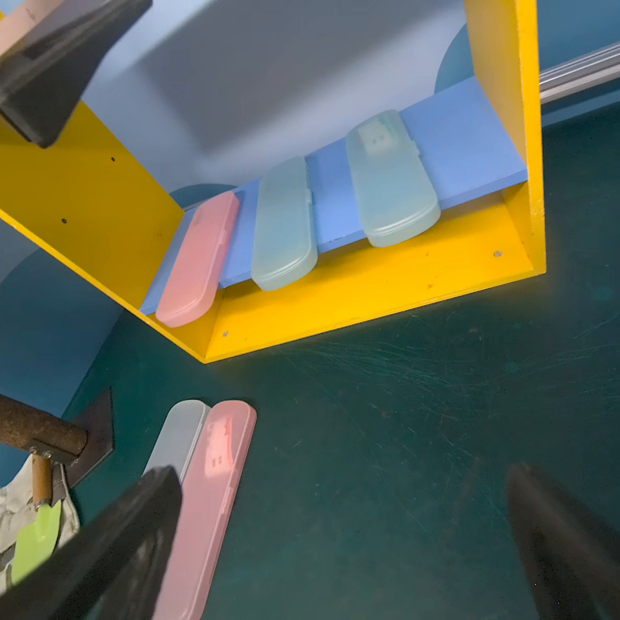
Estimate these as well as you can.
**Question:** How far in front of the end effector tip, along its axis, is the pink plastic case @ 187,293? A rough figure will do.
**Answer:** Around 0.31 m.

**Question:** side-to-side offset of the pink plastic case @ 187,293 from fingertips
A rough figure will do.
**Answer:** Left: 0.18 m.

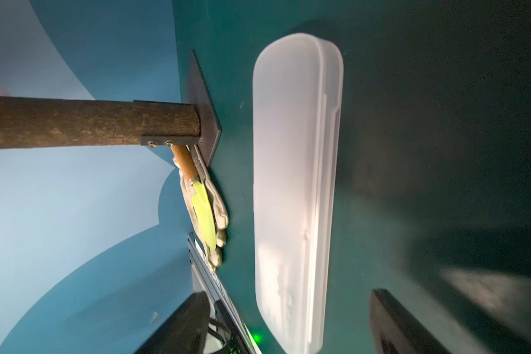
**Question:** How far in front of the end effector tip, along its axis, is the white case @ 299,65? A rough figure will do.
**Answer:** Around 0.08 m.

